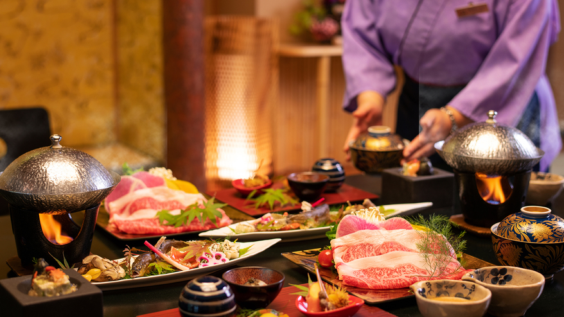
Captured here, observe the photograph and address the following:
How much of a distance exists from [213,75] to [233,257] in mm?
2925

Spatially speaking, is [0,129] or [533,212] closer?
[533,212]

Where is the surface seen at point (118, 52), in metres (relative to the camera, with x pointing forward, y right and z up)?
(4.20, -1.26, 0.82)

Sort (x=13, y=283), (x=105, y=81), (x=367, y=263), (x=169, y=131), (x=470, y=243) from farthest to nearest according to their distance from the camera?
(x=105, y=81), (x=169, y=131), (x=470, y=243), (x=367, y=263), (x=13, y=283)

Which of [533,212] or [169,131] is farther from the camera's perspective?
[169,131]

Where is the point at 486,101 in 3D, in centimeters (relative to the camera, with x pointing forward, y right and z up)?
(200, 75, 21)

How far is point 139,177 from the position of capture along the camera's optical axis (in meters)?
1.58

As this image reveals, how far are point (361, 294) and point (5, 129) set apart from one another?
5.60 ft

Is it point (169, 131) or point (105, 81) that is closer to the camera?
point (169, 131)

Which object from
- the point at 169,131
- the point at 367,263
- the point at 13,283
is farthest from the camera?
the point at 169,131

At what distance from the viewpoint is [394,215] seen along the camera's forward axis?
1488 mm

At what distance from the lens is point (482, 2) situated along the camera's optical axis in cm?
203

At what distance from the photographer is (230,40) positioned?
388 cm

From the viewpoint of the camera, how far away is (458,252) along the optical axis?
114 cm

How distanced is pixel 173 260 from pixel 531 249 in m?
0.71

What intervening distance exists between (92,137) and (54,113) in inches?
13.9

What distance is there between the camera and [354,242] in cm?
110

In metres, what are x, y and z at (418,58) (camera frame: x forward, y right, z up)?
(2.22, 0.56, 0.41)

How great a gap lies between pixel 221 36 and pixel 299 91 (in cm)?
99

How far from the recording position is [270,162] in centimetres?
442

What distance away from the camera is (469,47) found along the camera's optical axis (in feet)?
6.91

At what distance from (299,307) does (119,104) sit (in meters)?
3.76

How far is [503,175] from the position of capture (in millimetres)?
1381
